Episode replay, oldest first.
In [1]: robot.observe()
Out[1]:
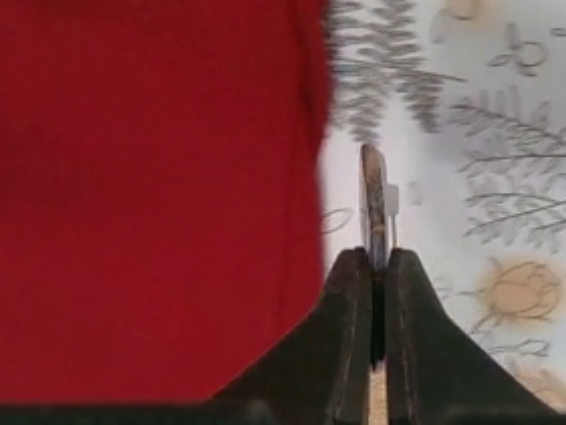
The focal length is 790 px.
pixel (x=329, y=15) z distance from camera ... 19.7 cm.
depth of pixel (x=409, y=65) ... 19.5 cm.
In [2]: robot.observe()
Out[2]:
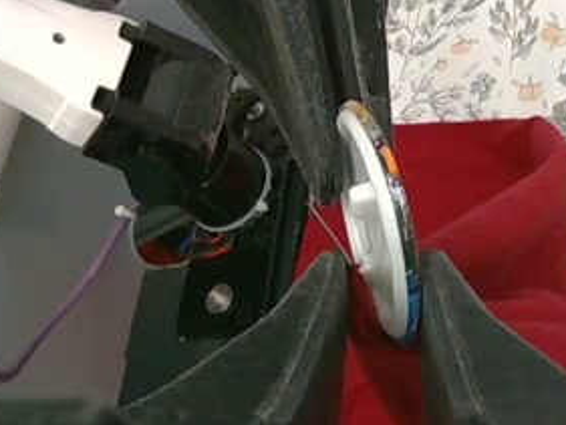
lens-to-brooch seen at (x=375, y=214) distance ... 13.0 cm.
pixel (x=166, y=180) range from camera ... 47.9 cm.
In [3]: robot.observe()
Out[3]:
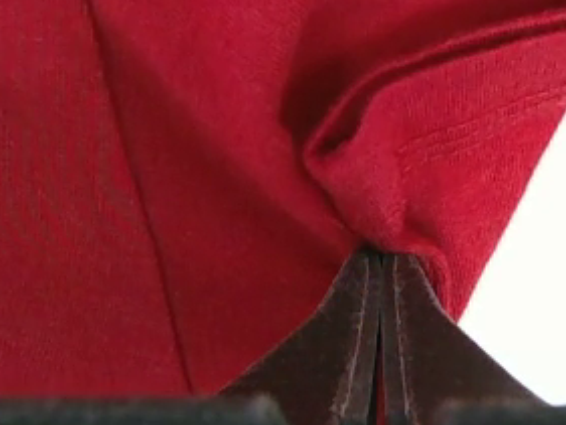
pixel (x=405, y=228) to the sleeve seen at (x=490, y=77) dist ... 3.2 cm.
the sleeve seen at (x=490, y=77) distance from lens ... 13.8 cm.
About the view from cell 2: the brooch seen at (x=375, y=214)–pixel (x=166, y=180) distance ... 35.9 cm.
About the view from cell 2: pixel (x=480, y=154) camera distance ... 47.5 cm.
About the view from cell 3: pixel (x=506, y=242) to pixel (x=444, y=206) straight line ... 2.2 cm.
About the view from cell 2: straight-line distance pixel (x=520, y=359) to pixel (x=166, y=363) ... 46.5 cm.
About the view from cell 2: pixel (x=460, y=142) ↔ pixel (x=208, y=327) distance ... 20.1 cm.
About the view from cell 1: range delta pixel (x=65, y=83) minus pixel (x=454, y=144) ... 3.7 cm.
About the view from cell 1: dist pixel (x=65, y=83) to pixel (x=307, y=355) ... 16.5 cm.
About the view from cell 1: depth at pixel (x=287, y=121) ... 20.9 cm.
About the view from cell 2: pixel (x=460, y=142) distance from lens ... 48.6 cm.
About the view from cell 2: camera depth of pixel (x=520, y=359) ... 9.0 cm.
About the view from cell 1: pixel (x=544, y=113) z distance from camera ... 18.6 cm.
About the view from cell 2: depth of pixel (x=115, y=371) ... 55.8 cm.
